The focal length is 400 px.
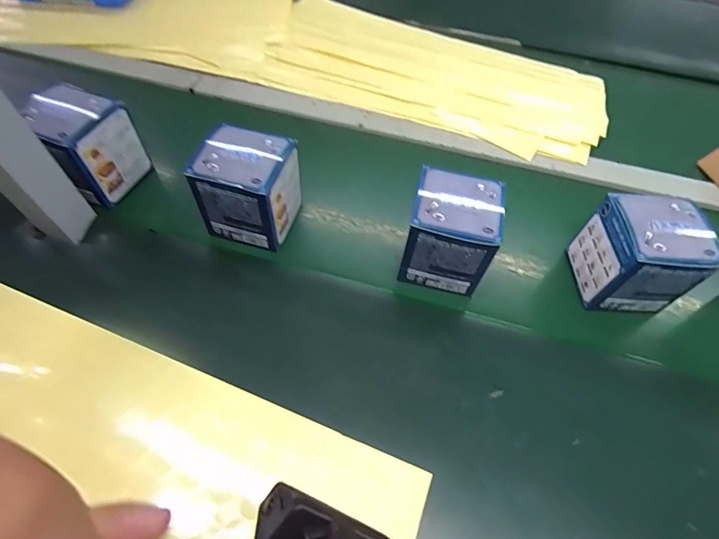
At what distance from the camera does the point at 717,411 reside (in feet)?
1.233

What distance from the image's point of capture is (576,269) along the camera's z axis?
43.8cm

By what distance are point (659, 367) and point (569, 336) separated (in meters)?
0.086

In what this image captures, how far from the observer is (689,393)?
39.2cm

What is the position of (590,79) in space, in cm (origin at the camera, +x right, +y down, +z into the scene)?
(36.7, -30.2, 64.1)

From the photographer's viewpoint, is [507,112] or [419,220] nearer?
[419,220]

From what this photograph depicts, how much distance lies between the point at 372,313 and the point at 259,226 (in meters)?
0.144

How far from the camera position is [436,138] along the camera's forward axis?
22.76 inches

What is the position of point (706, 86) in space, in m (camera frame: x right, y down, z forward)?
(0.674, -0.355, 0.785)

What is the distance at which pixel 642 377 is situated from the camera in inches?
16.06

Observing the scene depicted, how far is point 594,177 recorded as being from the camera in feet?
1.705

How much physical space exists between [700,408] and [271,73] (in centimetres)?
68.8

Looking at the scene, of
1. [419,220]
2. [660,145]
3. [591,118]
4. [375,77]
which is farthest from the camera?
[660,145]

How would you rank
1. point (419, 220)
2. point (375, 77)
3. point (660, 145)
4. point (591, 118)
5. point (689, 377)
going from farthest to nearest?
1. point (660, 145)
2. point (375, 77)
3. point (591, 118)
4. point (689, 377)
5. point (419, 220)

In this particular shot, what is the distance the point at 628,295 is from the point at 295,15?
26.00 inches

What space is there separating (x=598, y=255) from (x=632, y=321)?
9.5cm

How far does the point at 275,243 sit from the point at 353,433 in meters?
0.205

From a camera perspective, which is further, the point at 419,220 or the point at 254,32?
the point at 254,32

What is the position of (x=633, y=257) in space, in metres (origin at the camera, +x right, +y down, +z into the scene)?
(0.242, -0.011, 0.357)

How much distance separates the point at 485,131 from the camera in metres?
0.563

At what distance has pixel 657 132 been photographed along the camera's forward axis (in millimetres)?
866

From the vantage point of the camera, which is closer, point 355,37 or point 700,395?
point 700,395

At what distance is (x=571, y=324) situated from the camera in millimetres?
449
